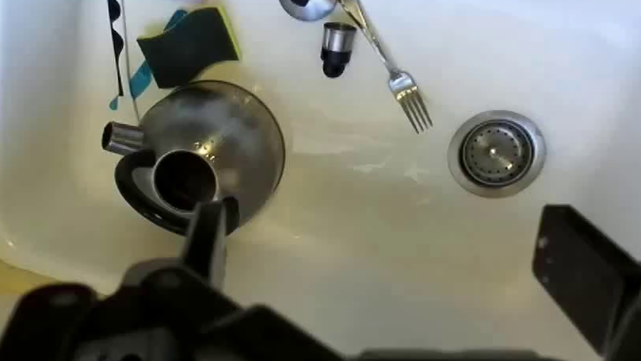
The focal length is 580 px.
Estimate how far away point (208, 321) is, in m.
0.098
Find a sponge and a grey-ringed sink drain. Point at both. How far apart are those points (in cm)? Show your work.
Sponge: at (196, 44), depth ≈ 71.2 cm
Grey-ringed sink drain: at (498, 147), depth ≈ 70.8 cm
Gap in the image plane ≈ 39.0 cm
Depth gap = 71.2 − 70.8 = 0.4 cm
Straight-line distance = √(gap in the image plane² + depth gap²) = √(39.0² + 0.4²) = 39.0 cm
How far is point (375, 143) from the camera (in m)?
0.737
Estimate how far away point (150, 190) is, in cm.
64.4
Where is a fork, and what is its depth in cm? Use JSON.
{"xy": [403, 87], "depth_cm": 69.2}
